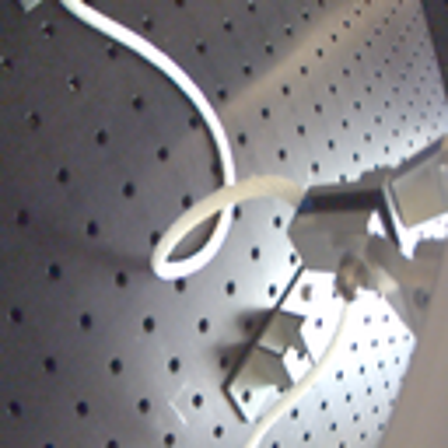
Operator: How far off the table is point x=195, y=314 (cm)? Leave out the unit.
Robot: 0
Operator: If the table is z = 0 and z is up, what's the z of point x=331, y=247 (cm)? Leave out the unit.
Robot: 10
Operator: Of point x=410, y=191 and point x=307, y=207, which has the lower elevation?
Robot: point x=307, y=207
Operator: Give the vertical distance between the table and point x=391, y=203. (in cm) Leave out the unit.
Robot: 12
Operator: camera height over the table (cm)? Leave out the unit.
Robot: 18
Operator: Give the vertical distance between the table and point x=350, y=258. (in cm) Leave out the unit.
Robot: 11
